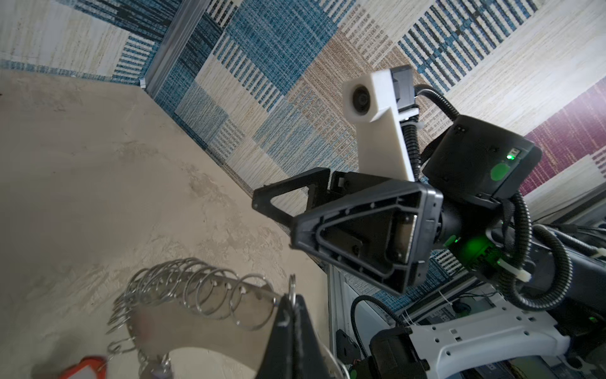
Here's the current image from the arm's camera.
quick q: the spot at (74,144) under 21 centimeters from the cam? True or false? False
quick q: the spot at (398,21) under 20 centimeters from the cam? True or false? False
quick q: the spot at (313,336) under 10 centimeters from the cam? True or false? True
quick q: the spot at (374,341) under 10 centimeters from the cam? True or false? False
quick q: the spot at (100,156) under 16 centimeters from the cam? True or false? False
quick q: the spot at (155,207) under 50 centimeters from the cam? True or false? True
